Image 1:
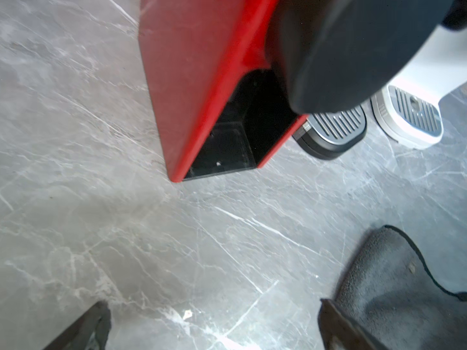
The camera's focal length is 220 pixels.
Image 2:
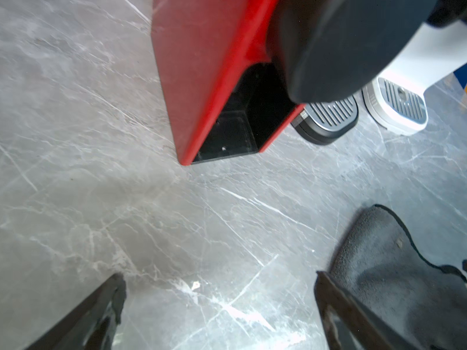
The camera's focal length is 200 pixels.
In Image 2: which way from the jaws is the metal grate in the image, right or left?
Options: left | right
right

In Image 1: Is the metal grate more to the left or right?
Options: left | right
right

